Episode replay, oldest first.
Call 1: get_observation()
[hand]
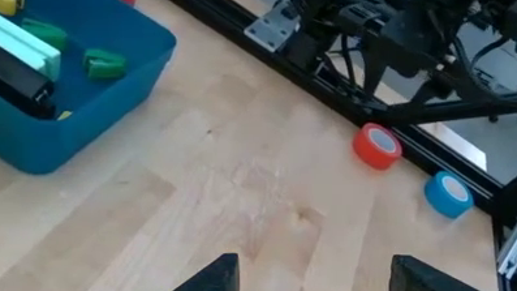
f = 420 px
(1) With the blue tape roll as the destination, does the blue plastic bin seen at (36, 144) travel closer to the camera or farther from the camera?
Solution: Farther
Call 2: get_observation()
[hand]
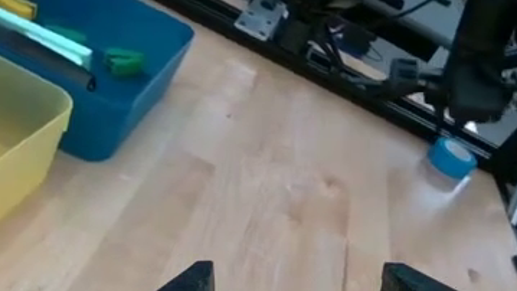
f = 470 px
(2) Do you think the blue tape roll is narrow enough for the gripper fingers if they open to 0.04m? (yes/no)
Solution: No
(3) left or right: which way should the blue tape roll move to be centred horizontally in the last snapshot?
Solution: Left
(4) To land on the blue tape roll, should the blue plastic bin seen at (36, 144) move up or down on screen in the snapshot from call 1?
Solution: Down
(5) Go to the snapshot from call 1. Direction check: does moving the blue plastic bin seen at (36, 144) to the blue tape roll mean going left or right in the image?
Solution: Right
